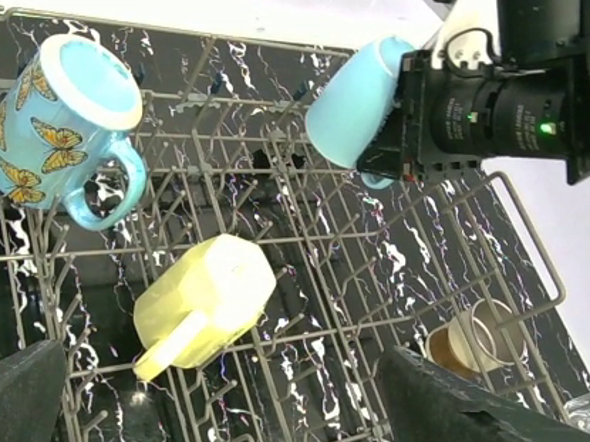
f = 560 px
To look directly at the light blue mug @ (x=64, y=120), should a person sharing the camera's viewpoint turn left or right? Format: JSON
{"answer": "left"}
After a pan to centre the light blue mug that goes twice as far as needed, on which side of centre does the light blue mug end up, right or left? Format: JSON
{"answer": "right"}
